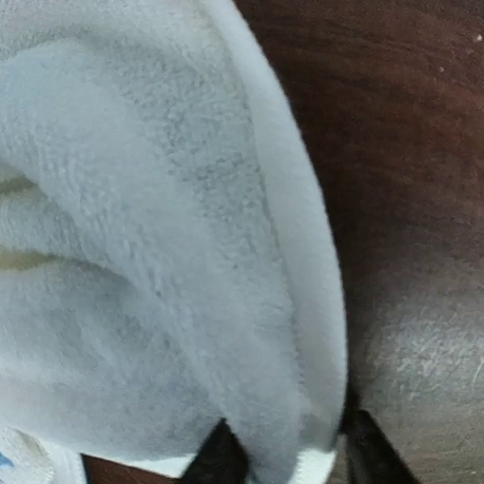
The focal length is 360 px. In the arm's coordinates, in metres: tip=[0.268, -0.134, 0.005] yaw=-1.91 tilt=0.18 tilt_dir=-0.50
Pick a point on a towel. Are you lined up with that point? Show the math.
Towel: at (143, 291)
Spot straight below the gripper: (296, 427)
Error right in the image ≈ -0.033 m
Error up in the image ≈ 0.048 m
Image right, in the arm's axes = (cos(yaw), sin(yaw)) = (cos(-1.91), sin(-1.91)) = (-0.333, -0.943)
Image up, in the arm's axes = (-sin(yaw), cos(yaw)) = (0.943, -0.333)
Move = error right · image right + error up · image up = -0.033 · (-0.333, -0.943) + 0.048 · (0.943, -0.333) = (0.056, 0.015) m
Goal = tip + move = (0.268, -0.134) + (0.056, 0.015) = (0.324, -0.119) m
Length of the move = √(0.056² + 0.015²) = 0.058 m
Lined up (within 0.02 m)? 0.058 ≥ 0.02, so no
